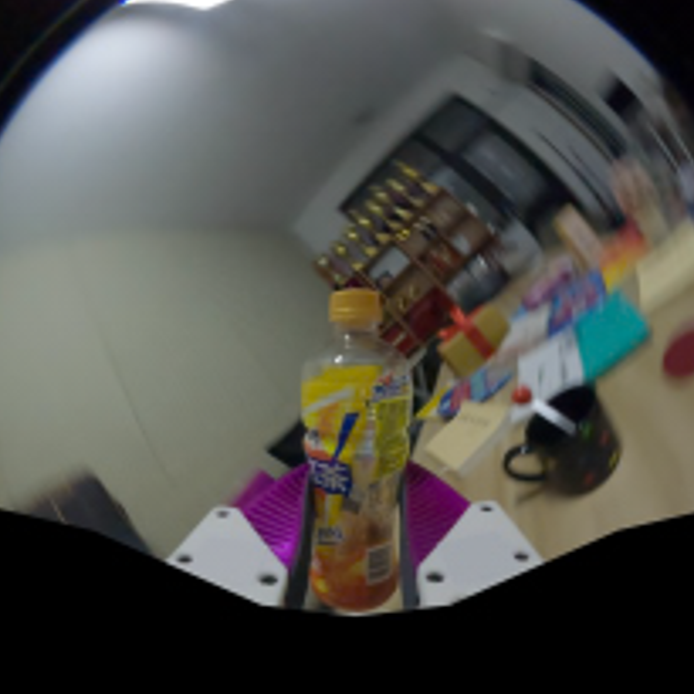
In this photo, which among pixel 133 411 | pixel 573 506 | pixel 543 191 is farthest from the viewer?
pixel 543 191

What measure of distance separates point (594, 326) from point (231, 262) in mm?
2750

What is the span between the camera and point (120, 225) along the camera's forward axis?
1.661 m

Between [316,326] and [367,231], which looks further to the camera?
[367,231]

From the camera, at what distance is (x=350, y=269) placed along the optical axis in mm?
3435

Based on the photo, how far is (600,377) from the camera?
28.1 cm

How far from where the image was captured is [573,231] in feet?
1.794

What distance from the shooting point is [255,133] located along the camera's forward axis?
197.6 cm

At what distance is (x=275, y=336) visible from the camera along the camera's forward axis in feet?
7.667

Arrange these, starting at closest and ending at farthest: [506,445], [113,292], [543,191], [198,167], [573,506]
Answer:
[573,506]
[506,445]
[113,292]
[198,167]
[543,191]

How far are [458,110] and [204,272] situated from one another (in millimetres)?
3430

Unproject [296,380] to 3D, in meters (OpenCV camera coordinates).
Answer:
(-0.379, 0.251, 2.179)

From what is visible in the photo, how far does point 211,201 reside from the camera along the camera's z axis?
2.329m

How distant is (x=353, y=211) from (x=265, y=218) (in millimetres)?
1071

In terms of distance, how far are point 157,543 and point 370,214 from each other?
3.543m

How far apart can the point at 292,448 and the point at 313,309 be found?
5.766 feet

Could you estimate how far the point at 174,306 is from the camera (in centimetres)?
178.9

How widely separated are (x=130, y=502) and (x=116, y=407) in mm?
486

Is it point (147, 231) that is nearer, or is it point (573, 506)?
point (573, 506)

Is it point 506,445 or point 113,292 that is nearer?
point 506,445

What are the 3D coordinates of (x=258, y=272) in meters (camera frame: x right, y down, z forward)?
(-0.858, -0.723, 2.737)

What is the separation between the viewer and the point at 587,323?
38.7 cm

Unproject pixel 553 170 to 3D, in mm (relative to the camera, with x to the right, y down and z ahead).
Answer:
(2395, -2073, 2321)
